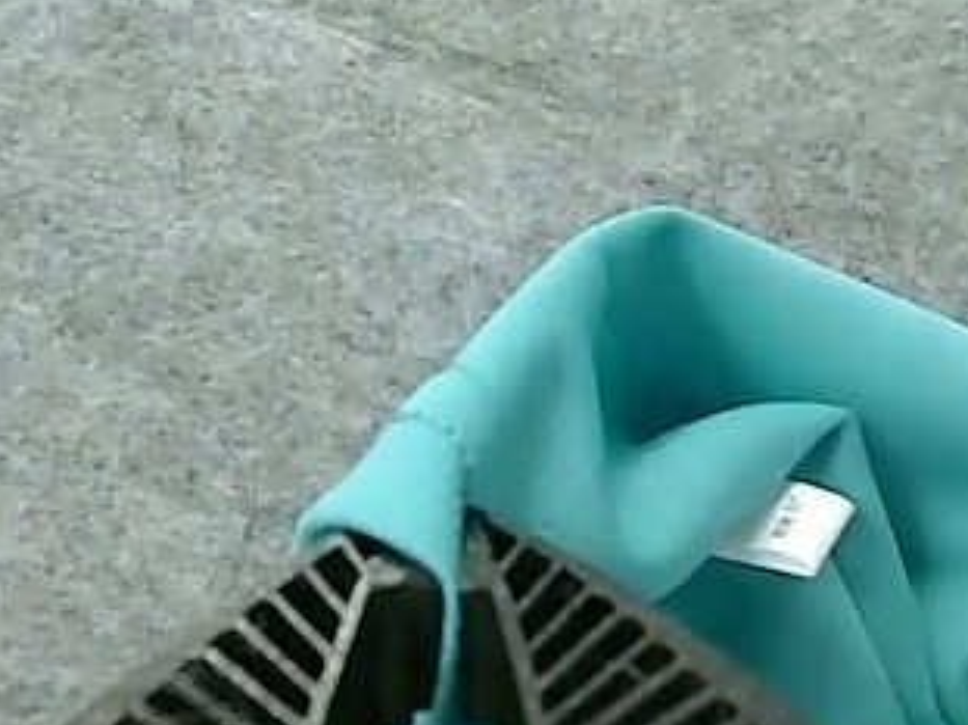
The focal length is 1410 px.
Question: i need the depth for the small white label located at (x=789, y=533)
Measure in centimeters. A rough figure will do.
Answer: Depth: 17 centimeters.

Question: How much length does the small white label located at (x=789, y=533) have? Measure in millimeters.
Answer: My estimate is 14 millimeters.

